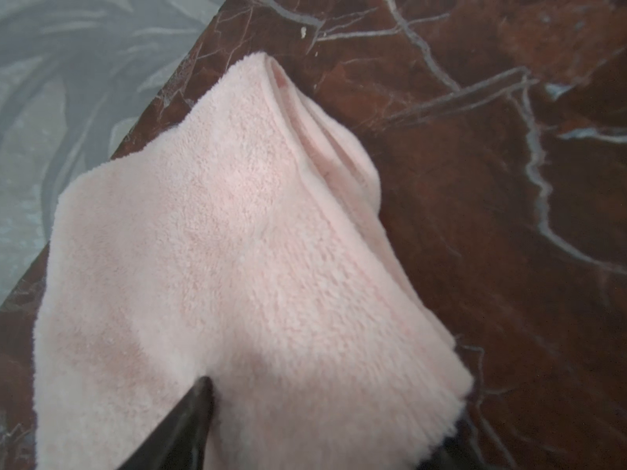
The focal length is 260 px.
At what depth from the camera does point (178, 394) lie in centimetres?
8.9

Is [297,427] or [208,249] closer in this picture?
[297,427]

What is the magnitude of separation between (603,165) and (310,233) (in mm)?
103

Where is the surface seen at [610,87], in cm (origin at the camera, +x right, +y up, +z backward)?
(10.6, 4.9, -10.0)

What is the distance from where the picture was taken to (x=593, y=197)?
9.3 cm

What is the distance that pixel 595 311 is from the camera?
85 mm

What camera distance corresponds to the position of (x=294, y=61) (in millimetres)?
163

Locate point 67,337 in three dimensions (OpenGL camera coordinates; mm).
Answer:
(-110, -43, -112)

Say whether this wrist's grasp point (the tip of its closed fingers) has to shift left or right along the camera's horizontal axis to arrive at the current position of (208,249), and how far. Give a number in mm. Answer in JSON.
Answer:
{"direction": "left", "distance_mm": 39}

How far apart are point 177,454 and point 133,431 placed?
3.9 centimetres

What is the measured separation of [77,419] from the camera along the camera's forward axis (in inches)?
3.82

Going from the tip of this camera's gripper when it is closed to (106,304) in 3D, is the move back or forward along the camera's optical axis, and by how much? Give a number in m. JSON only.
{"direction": "forward", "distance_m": 0.021}

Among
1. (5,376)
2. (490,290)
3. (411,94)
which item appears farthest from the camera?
(5,376)

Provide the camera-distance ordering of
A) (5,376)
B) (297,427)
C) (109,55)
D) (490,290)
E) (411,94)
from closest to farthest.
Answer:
1. (297,427)
2. (490,290)
3. (411,94)
4. (5,376)
5. (109,55)

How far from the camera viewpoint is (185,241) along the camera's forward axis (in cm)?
11.3

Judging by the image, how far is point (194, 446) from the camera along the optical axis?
0.245 feet

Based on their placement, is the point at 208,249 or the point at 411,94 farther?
the point at 411,94

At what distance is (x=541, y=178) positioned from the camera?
10.0 centimetres

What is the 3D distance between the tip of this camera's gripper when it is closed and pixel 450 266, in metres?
0.069

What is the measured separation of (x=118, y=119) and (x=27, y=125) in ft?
0.228

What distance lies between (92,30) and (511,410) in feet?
1.171

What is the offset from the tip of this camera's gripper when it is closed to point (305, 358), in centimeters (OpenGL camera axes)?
(0.2, 2.0, 2.3)

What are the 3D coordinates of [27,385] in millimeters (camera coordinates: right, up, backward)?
(-204, -100, -177)

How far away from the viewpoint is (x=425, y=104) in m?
0.124

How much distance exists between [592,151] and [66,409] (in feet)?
0.710

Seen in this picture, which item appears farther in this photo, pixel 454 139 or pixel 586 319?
pixel 454 139

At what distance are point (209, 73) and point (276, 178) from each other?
14.6 centimetres
